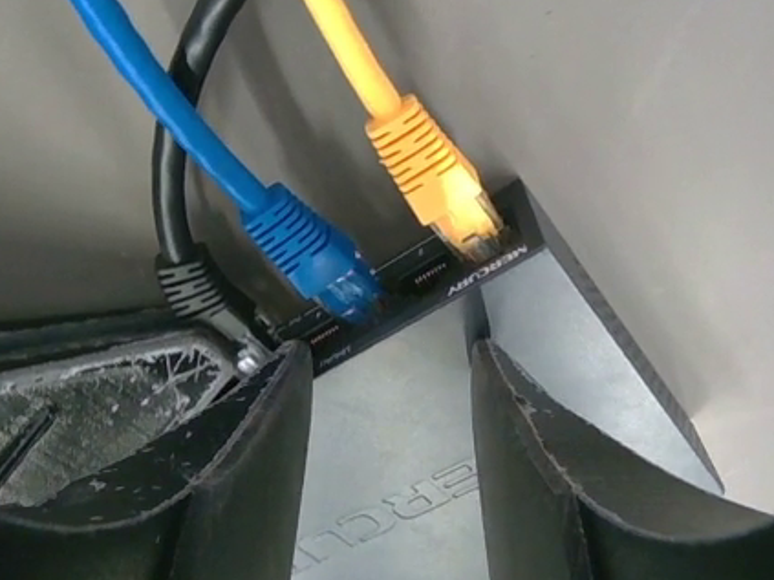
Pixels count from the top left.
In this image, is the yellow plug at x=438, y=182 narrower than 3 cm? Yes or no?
Yes.

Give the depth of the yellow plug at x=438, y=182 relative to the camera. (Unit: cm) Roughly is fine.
Estimated at 14 cm.

